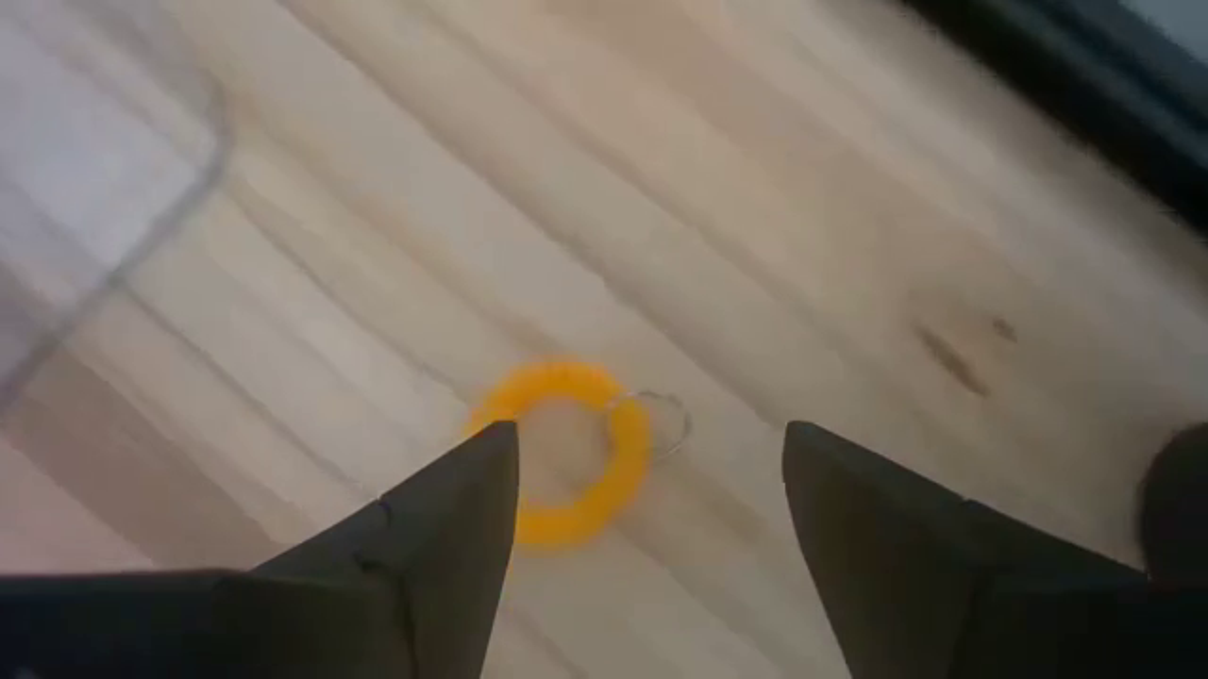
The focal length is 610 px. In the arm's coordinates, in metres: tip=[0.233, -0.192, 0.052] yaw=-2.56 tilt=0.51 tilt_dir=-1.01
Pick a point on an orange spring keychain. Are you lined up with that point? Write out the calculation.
Orange spring keychain: at (552, 527)
Going straight down, the gripper lands at: (632, 444)
Error right in the picture ≈ -0.023 m
Error up in the picture ≈ -0.024 m
Picture right, in the arm's axes = (cos(yaw), sin(yaw)) = (cos(-2.56), sin(-2.56)) = (-0.836, -0.549)
Picture up, in the arm's axes = (-sin(yaw), cos(yaw)) = (0.549, -0.836)
Move = error right * picture right + error up * picture up = -0.023 * (-0.836, -0.549) + (-0.024) * (0.549, -0.836) = (0.006, 0.033) m
Goal = tip + move = (0.233, -0.192) + (0.006, 0.033) = (0.239, -0.159) m
Length of the move = sqrt(0.006^2 + 0.033^2) = 0.034 m
Lined up (within 0.02 m)? 0.034 >= 0.02, so no
